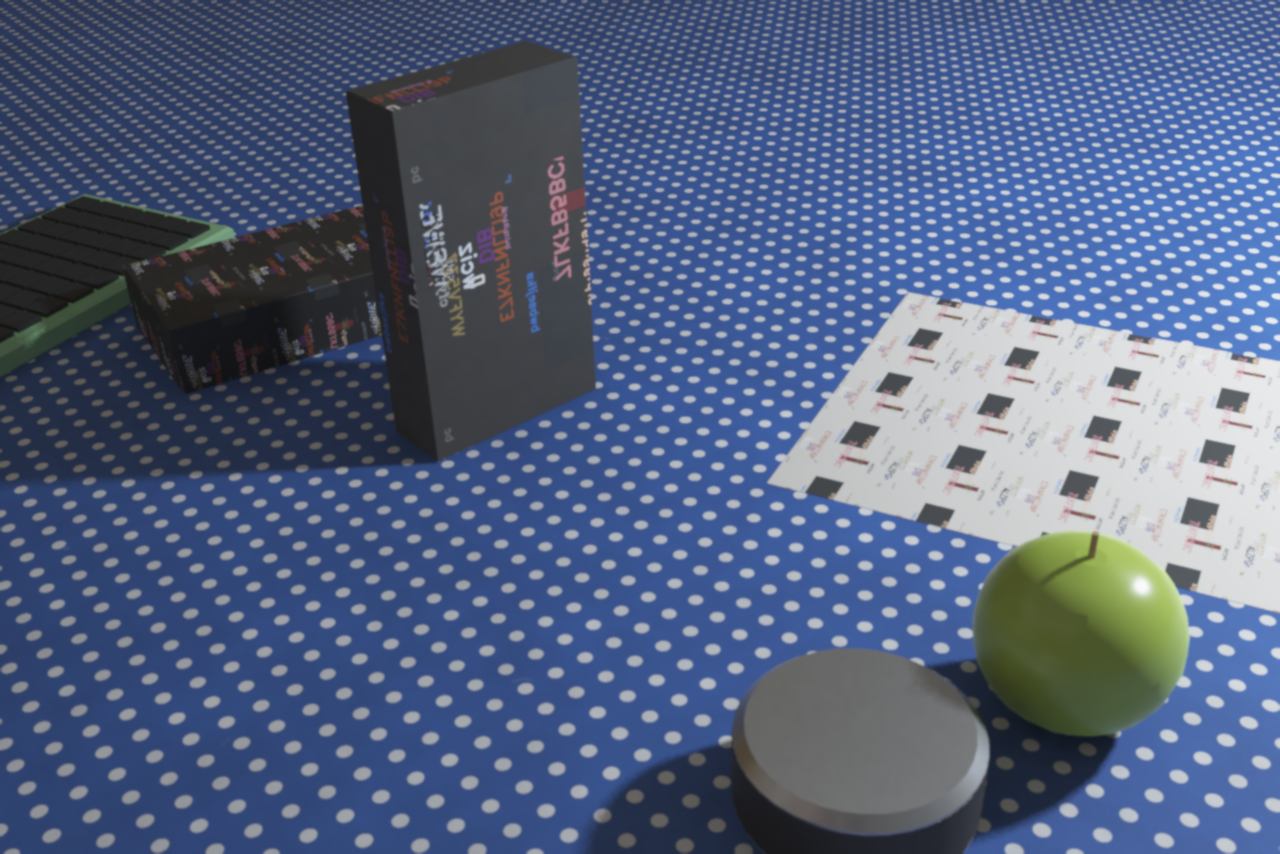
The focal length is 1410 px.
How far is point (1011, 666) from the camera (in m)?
0.48
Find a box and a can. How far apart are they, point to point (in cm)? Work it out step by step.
Box: pixel (257, 299), depth ≈ 73.9 cm
Can: pixel (857, 758), depth ≈ 45.6 cm
Offset in the image plane ≈ 32.3 cm
Depth offset = 73.9 − 45.6 = 28.3 cm
Distance = √(offset in the image plane² + depth offset²) = √(32.3² + 28.3²) = 42.9 cm
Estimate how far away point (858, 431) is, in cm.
68.4
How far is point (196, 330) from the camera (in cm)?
72.2
